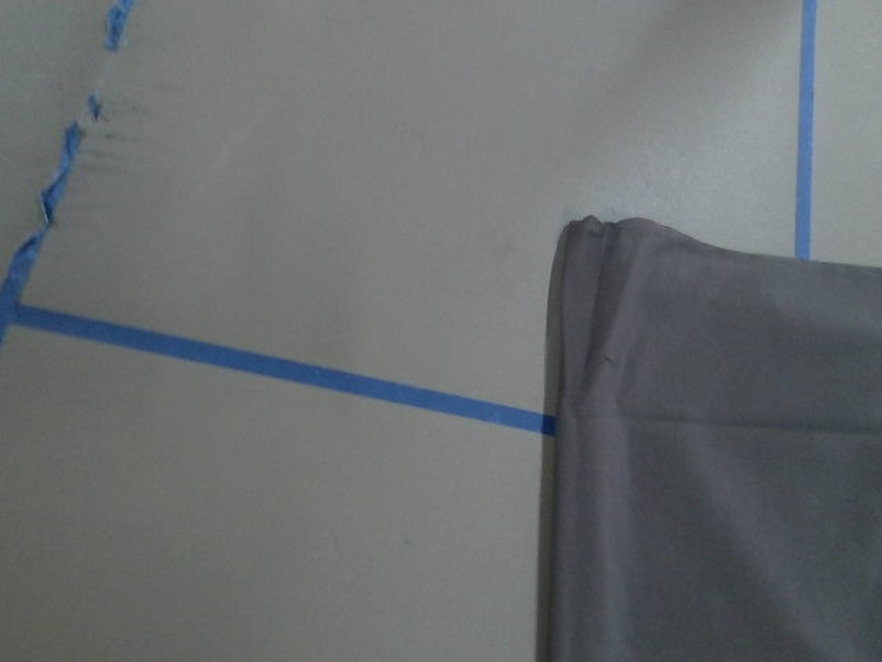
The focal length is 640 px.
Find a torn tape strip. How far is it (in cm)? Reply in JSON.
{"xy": [35, 317], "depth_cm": 29.3}
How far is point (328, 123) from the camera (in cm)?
34.1
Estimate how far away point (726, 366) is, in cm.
34.8
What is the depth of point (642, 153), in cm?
37.2
